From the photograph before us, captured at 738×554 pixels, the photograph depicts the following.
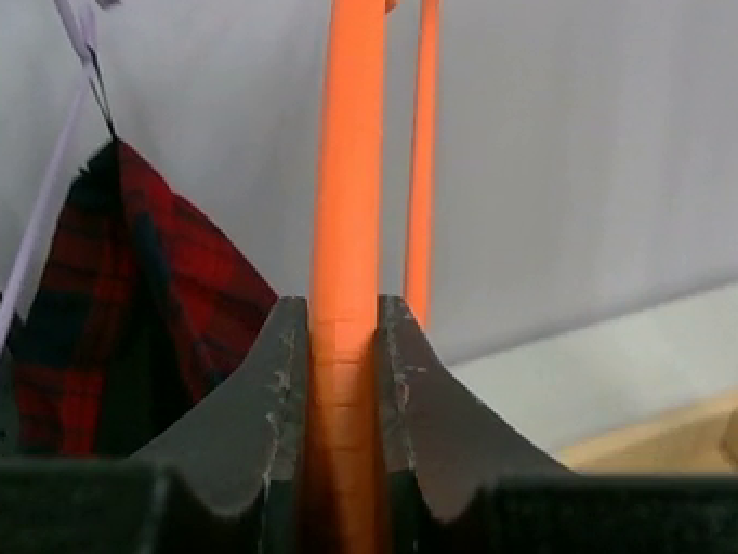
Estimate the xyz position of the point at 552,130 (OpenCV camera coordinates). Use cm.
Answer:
(13.1, -10.5, 60.1)

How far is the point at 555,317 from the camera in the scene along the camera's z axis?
0.74m

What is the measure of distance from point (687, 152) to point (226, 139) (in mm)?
361

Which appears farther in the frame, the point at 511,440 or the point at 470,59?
the point at 470,59

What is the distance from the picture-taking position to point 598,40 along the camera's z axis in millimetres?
559

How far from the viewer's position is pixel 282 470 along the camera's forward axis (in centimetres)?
8.1

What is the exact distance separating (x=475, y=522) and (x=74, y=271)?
15.85 inches

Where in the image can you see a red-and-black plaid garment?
[143,280]

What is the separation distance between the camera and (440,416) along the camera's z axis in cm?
9.3

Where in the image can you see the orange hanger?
(356, 126)

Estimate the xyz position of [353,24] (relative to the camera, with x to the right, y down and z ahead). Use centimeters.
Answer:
(-0.3, -4.6, 15.1)

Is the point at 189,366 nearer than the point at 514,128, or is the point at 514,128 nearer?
the point at 189,366

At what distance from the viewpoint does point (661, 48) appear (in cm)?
58.1

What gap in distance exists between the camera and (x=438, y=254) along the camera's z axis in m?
0.65

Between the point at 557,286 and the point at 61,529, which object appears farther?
the point at 557,286

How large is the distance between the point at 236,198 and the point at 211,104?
0.239 ft

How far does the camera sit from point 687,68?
1.966 feet

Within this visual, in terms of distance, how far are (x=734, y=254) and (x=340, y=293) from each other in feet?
2.33

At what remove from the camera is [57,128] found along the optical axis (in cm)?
48.4
